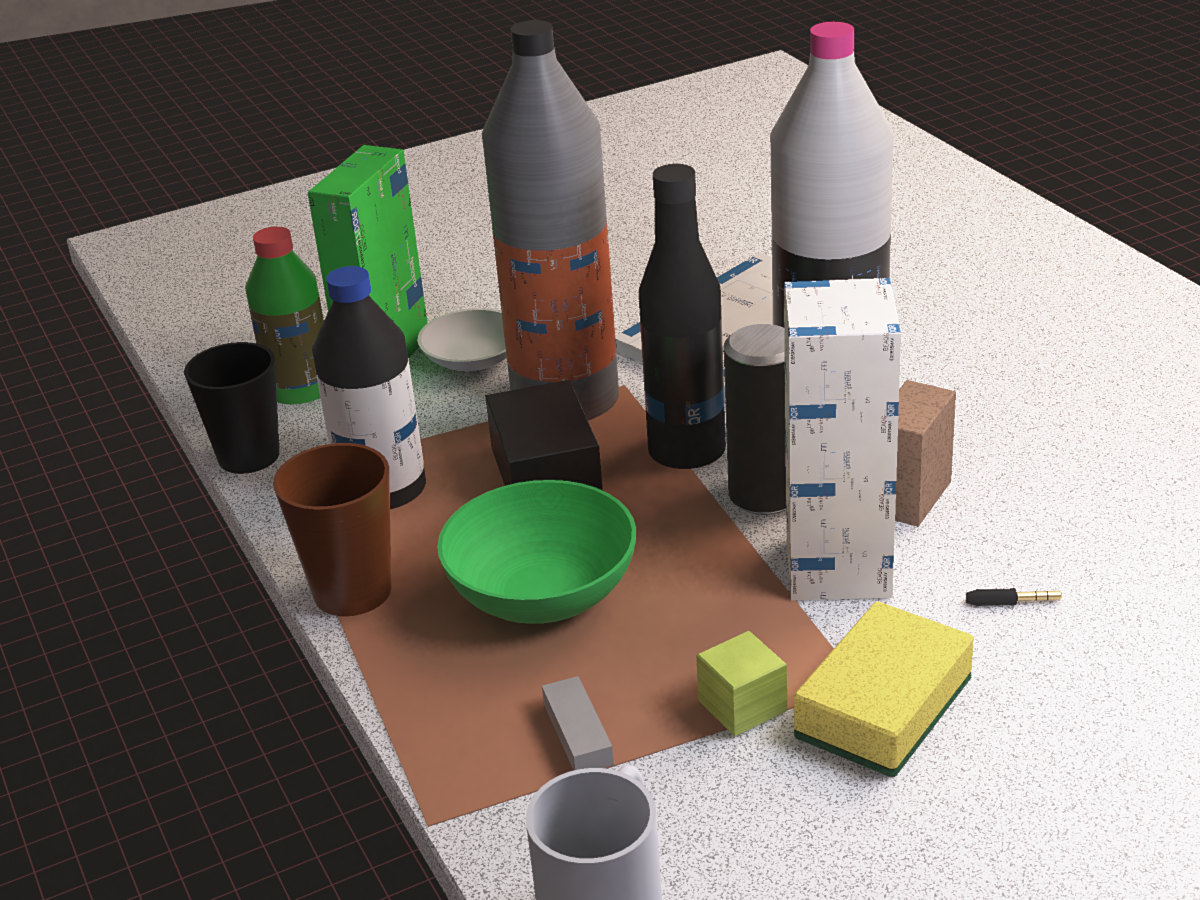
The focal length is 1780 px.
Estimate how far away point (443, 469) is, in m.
1.366
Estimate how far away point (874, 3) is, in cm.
402.2
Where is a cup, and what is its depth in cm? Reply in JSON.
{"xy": [239, 407], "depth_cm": 133.9}
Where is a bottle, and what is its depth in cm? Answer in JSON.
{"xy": [550, 227], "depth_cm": 131.0}
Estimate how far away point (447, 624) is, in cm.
120.9
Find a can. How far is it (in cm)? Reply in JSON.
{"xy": [756, 418], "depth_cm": 124.0}
